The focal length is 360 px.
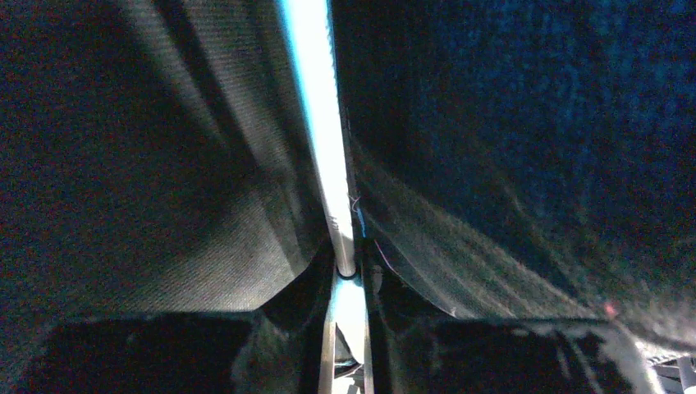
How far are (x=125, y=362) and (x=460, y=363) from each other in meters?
0.029

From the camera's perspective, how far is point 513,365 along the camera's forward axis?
0.101ft

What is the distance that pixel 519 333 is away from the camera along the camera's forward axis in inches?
1.29

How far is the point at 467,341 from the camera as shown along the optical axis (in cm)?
3.2

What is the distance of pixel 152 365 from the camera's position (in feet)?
0.101

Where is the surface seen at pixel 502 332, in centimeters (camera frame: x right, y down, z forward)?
(1.4, 1.3, 3.3)

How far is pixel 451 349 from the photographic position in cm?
3.2

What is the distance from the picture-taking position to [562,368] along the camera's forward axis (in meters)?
0.031

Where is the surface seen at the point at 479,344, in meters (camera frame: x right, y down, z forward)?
(0.011, 0.013, 0.032)

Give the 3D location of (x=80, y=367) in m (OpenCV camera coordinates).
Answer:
(-0.024, 0.015, 0.031)

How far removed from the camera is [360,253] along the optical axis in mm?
127

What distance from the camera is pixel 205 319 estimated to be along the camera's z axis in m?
0.033

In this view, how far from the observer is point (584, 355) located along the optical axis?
0.031 meters
